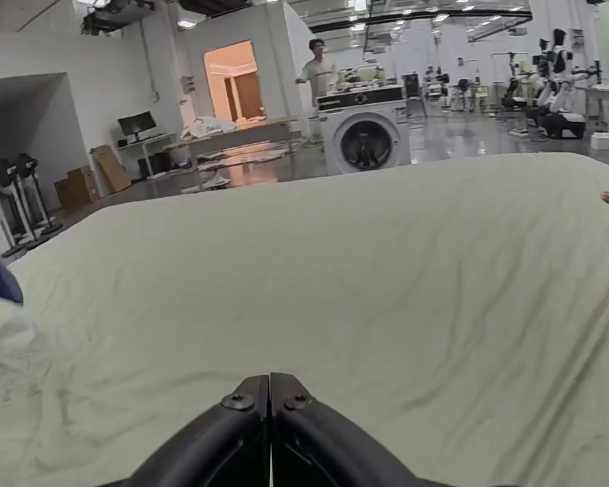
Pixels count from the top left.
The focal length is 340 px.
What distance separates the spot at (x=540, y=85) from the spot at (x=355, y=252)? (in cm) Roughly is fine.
Straight line: 635 centimetres.
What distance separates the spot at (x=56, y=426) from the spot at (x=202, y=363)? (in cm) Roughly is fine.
Straight line: 21 centimetres.
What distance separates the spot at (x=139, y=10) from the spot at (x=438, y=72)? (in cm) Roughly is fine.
Straight line: 699 centimetres.
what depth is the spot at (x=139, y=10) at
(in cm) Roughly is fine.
Somewhere near 505 centimetres.
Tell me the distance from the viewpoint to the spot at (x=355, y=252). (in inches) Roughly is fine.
About 24 inches.
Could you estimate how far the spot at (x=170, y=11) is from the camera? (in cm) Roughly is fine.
The camera is 572 centimetres from the spot at (x=170, y=11).
